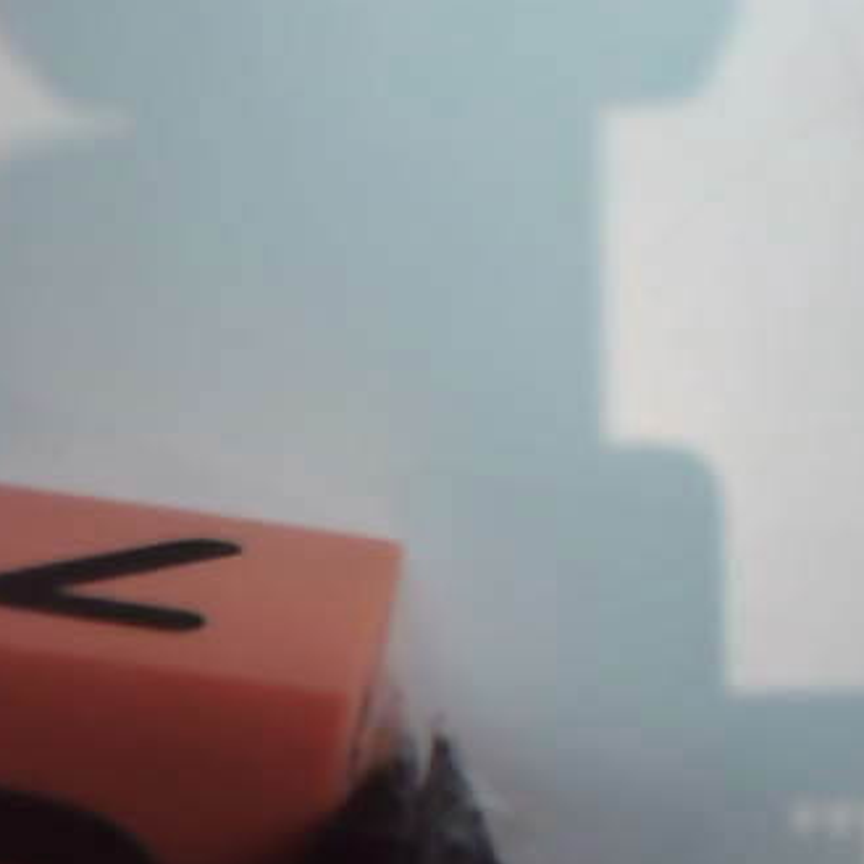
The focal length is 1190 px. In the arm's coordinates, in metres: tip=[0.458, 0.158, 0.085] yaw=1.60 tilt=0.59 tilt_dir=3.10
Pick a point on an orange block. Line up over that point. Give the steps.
Orange block: pixel (45, 699)
Going straight down, the gripper lands at: (441, 627)
Error right in the image ~ -0.028 m
Error up in the image ~ 0.006 m (measured parallel to the ground, though from here the point appears below the landing spot)
Image right, in the arm's axes = (cos(yaw), sin(yaw)) = (cos(1.60), sin(1.60)) = (-0.029, 1.000)
Image up, in the arm's axes = (-sin(yaw), cos(yaw)) = (-1.000, -0.029)
Move = error right * image right + error up * image up = -0.028 * (-0.029, 1.000) + 0.006 * (-1.000, -0.029) = (-0.005, -0.028) m
New position = tip + move = (0.458, 0.158) + (-0.005, -0.028) = (0.453, 0.130) m
Length of the move = sqrt((-0.005)**2 + (-0.028)**2) = 0.028 m
Lined up before the move (within 0.02 m)? 0.028 >= 0.02, so no
